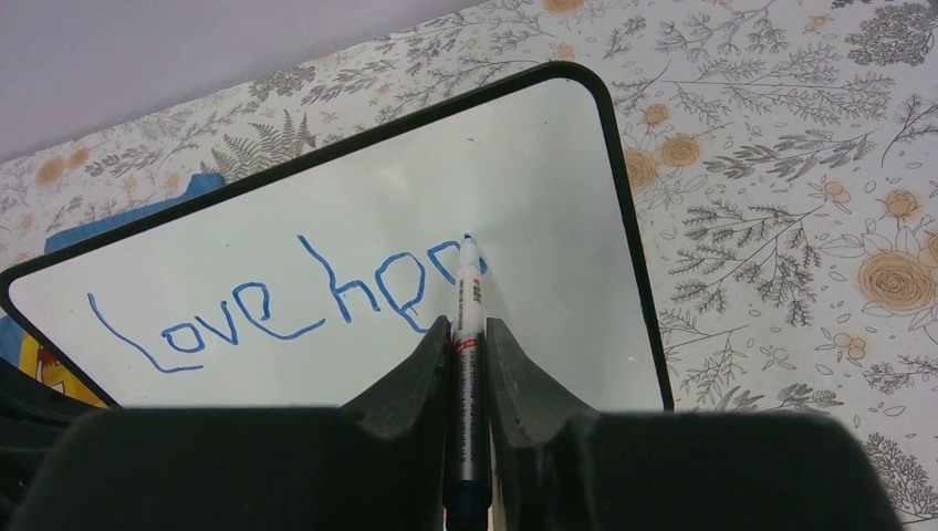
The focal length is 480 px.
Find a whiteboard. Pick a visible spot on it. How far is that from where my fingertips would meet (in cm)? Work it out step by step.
Where the fingertips would meet: at (471, 330), depth: about 14.9 cm
Whiteboard: at (256, 299), depth: about 22.8 cm
Forward = object depth - fingertip depth = 22.8 - 14.9 = 7.9 cm
Right of the fingertips: about -10.3 cm
Down from the fingertips: about -0.5 cm
Distance = sqrt(forward^2 + right^2 + down^2) = sqrt(7.9^2 + (-10.3)^2 + (-0.5)^2) = 13.0 cm
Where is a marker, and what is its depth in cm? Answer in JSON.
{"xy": [467, 465], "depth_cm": 9.6}
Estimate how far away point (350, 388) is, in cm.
25.5
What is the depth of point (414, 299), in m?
0.225
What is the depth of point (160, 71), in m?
0.512
